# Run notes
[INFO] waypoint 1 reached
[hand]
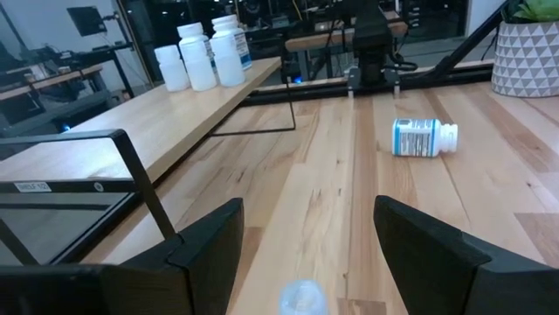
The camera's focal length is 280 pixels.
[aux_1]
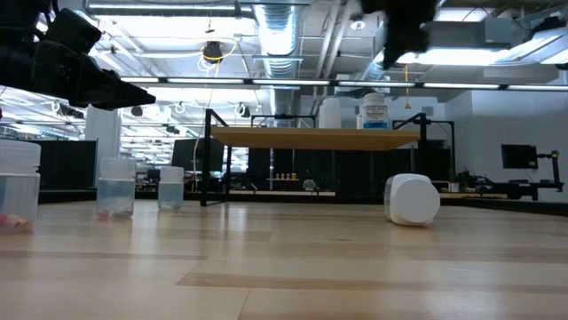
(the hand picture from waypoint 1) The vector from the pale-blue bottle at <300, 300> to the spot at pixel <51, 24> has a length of 409.5 centimeters.
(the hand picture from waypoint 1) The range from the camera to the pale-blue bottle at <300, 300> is 18.6 centimeters.
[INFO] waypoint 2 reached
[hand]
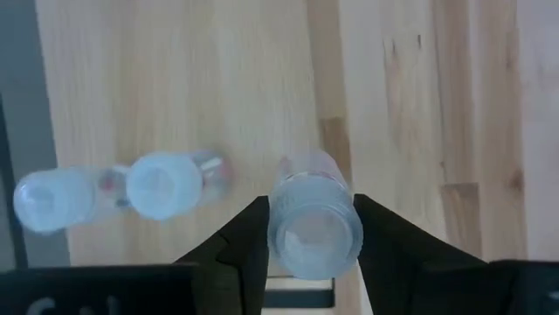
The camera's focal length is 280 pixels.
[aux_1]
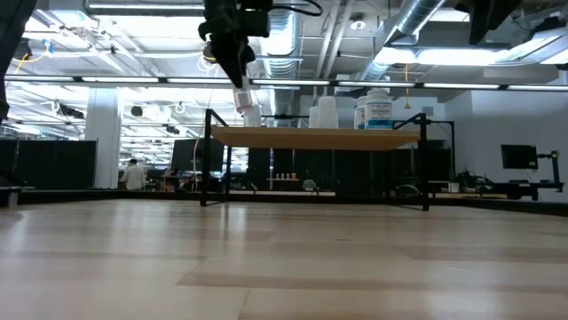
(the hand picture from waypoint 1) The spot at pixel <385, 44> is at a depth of 63.3 centimeters.
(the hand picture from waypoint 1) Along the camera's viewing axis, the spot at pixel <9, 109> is 248.4 centimeters out.
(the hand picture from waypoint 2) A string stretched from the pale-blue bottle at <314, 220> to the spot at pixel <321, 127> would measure 24.2 centimeters.
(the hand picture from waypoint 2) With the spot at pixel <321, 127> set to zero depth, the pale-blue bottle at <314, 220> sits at -23.3 centimeters.
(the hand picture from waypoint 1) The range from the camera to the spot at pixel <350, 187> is 38.3 centimeters.
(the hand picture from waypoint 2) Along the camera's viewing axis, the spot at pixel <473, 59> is 29.1 centimeters out.
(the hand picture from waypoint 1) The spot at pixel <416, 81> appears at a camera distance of 66.3 centimeters.
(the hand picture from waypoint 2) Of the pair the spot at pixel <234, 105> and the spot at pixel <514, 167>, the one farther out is the spot at pixel <514, 167>.
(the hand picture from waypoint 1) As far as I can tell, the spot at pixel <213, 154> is 55.9 centimeters from the camera.
